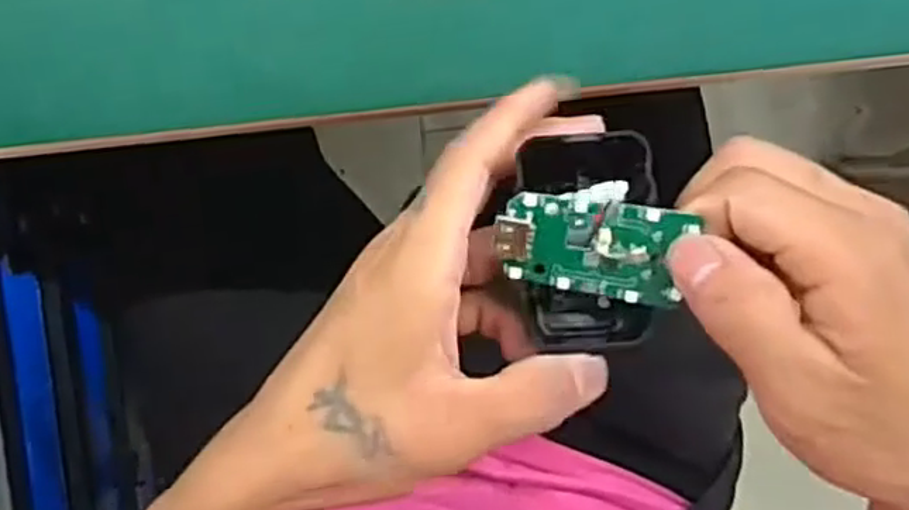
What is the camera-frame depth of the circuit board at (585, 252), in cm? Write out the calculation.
Opposite edges: (512, 197), (700, 232)
Real size across the view ≈ 6.1 cm
Apparent size = sqrt((700 - 512)^2 + (232 - 197)^2) = 191 px
Focal length ≈ 860 px
Depth = focal length * real size / apparent size = 860 * 6.1 / 191 = 27.5 cm
